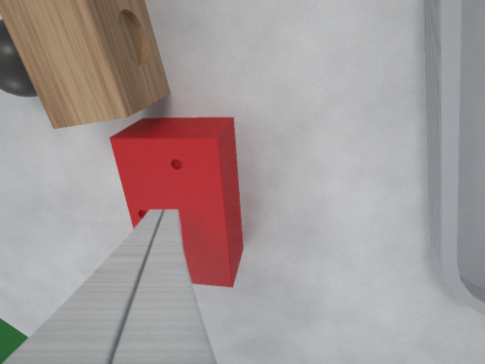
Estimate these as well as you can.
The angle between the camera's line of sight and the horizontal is 61 deg.
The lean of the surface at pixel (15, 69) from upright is 56 deg.
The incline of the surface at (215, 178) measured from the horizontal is 0 deg.
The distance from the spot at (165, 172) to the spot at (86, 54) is 62 millimetres.
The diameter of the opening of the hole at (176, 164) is 6 millimetres.
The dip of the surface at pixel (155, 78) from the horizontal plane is 90 deg.
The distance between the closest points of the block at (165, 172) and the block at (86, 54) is 11 millimetres.
